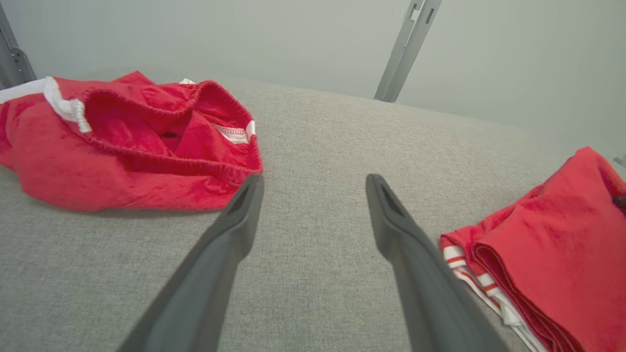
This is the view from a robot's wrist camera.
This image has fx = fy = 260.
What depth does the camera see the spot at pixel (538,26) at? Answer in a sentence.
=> Its depth is about 65.4 cm.
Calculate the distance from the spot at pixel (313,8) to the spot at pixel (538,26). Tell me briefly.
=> ~60.5 cm
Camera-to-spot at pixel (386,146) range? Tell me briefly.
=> 33.3 cm from the camera.
